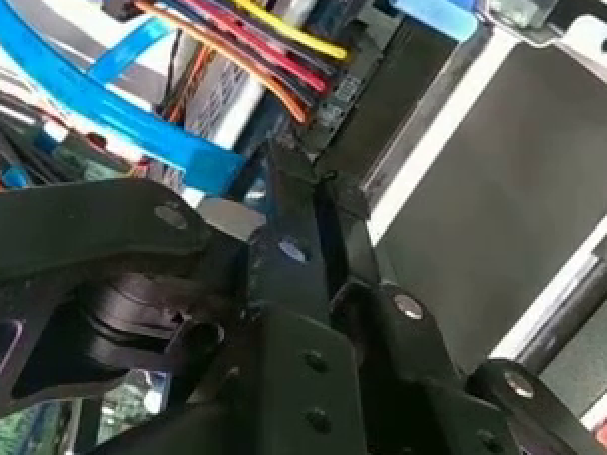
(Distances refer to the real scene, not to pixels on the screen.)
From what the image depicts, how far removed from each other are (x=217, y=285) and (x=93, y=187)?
0.022 meters

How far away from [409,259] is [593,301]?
0.122 metres

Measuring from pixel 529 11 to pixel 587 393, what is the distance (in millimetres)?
88

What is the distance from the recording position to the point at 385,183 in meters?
0.179

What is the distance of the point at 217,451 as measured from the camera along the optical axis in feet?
0.262

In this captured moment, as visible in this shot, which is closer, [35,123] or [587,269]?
[587,269]

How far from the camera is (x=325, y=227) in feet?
0.475

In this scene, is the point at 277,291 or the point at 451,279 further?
the point at 451,279

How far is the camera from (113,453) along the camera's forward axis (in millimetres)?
74

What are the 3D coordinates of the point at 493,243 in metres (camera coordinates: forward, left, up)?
(0.242, -0.056, -0.005)

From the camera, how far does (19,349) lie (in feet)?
0.305

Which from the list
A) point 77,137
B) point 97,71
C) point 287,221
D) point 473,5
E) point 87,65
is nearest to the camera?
point 287,221

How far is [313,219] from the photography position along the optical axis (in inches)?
5.28

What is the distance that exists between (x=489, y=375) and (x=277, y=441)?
5.6 cm

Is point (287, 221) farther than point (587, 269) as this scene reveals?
No

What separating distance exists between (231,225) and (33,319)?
1.72 inches

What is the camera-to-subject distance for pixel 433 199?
0.298 metres

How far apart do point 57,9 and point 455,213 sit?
0.169 m

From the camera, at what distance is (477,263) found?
246mm

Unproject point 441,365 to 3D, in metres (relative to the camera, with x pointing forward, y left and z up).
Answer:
(0.114, -0.019, -0.020)

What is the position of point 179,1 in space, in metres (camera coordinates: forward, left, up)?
(0.158, 0.025, 0.045)

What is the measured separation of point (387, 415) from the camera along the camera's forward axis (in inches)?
4.20

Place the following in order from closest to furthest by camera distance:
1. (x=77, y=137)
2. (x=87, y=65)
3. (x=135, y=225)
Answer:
(x=135, y=225)
(x=77, y=137)
(x=87, y=65)
